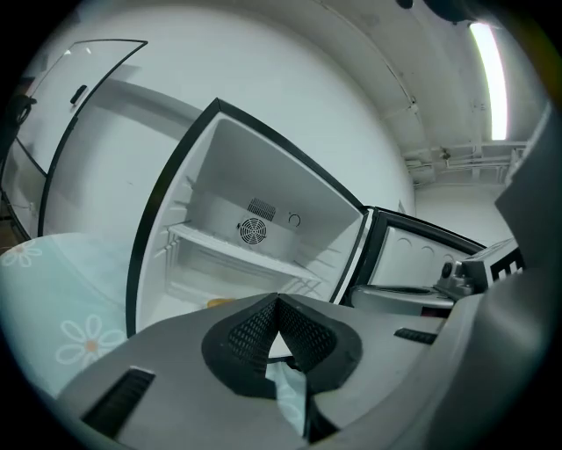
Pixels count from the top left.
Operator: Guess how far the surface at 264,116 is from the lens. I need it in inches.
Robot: 23.1 in.
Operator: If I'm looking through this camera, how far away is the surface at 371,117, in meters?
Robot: I'd estimate 1.036 m.
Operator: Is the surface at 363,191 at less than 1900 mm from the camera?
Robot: yes
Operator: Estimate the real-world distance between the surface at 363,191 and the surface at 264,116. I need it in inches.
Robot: About 36.3 in, straight-line.
